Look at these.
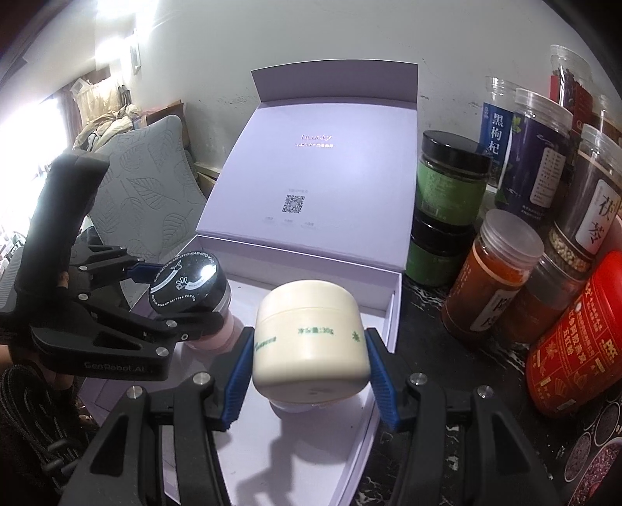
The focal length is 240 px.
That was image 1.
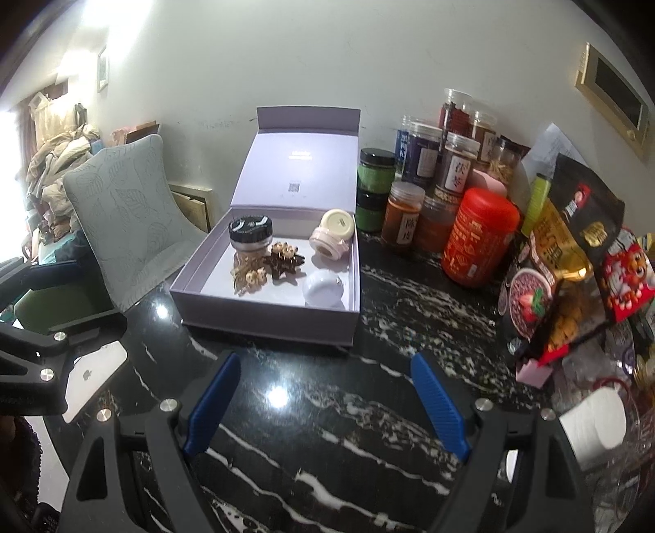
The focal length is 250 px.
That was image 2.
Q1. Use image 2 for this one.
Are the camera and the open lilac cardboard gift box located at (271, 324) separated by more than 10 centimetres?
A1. Yep.

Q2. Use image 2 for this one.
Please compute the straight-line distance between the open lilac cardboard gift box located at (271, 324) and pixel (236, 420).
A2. They're about 11.5 centimetres apart.

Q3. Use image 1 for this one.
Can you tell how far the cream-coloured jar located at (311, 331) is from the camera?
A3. About 8.7 centimetres.

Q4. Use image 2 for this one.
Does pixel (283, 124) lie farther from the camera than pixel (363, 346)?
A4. Yep.

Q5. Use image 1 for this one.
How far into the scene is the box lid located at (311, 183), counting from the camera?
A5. Around 22.9 centimetres.

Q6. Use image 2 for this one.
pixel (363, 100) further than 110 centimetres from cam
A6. Nope.

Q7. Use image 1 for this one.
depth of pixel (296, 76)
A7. Looks like 24.6 centimetres.

